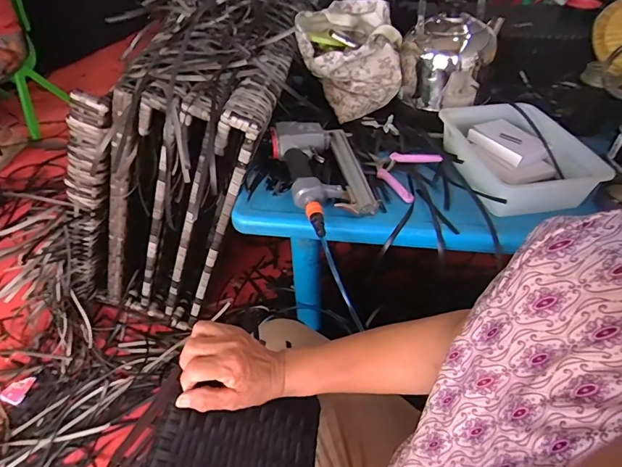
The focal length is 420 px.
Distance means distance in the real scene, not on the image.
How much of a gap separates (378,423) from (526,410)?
1.157ft

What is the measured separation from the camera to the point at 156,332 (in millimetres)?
1128

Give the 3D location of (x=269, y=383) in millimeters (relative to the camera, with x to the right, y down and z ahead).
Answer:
(-48, 171, 476)

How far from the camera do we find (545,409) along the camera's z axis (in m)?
0.226

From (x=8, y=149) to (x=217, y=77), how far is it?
1466mm

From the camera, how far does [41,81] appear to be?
6.058ft

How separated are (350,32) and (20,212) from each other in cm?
126.5

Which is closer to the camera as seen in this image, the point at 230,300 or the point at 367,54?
the point at 367,54

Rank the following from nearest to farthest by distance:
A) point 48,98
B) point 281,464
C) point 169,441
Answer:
point 169,441
point 281,464
point 48,98

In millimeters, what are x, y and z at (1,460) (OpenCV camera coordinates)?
(-662, 485, 893)

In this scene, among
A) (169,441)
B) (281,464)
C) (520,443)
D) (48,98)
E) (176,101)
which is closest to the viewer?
(520,443)

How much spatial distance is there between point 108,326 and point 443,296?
977 mm

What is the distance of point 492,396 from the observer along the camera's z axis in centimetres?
27.1

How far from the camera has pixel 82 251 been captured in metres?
0.991

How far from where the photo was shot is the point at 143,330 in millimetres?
1132

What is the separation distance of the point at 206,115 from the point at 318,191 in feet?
0.721

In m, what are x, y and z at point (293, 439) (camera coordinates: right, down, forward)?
(-0.021, 0.248, 0.503)

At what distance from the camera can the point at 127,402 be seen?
0.982m

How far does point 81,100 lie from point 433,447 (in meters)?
0.750

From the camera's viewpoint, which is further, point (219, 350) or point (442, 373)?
point (219, 350)

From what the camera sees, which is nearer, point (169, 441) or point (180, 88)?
point (169, 441)

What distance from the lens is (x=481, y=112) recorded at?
83.9cm

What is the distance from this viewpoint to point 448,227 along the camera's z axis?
0.693 metres
